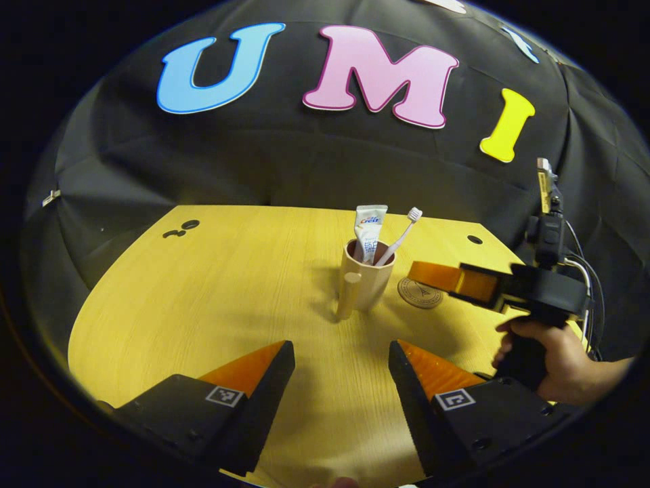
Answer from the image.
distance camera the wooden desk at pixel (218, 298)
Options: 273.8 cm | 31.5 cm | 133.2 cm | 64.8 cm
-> 31.5 cm
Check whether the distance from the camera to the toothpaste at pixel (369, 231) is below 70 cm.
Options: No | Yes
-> Yes
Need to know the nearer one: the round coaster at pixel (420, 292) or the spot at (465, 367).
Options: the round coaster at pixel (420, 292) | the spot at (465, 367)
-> the spot at (465, 367)
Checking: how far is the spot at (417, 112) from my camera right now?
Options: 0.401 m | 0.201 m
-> 0.401 m
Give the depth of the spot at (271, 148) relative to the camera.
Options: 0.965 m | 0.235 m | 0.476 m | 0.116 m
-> 0.476 m
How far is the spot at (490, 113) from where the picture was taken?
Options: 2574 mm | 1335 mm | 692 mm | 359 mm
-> 359 mm
